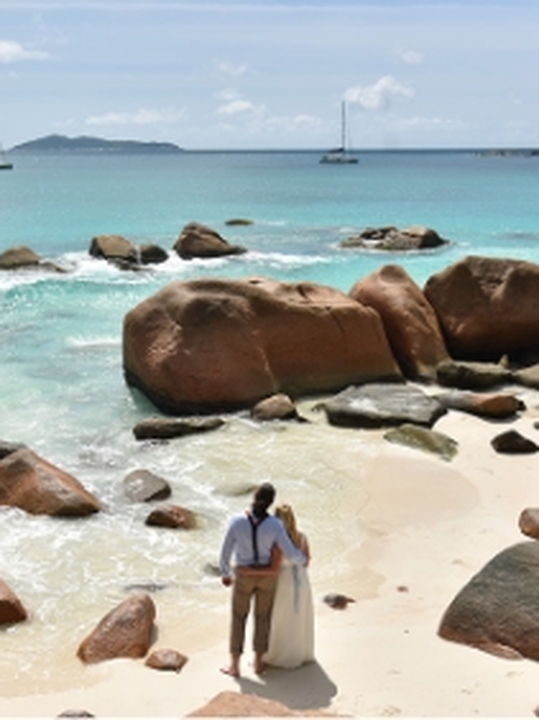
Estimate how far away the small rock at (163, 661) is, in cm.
785.2
